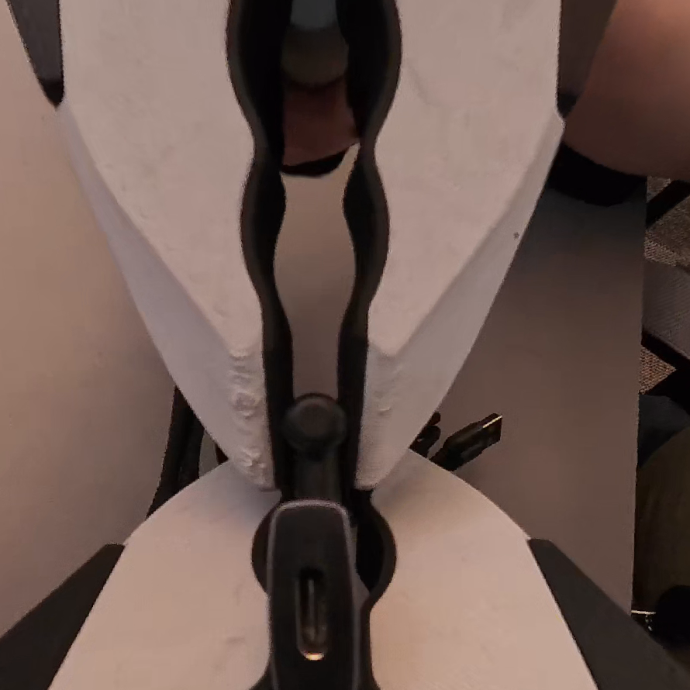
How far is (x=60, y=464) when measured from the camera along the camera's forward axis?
20.5cm

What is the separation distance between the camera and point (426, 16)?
0.088 metres

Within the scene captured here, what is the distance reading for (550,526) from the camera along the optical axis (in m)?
0.275

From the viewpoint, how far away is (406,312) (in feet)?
0.266

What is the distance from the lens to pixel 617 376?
13.06 inches

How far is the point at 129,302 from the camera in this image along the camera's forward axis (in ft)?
0.791

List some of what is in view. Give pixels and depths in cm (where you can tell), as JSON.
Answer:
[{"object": "dark grey hub", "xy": [311, 618], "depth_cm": 5.7}, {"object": "black USB-C cable plug", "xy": [314, 429]}]

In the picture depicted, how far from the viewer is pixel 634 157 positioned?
336 millimetres
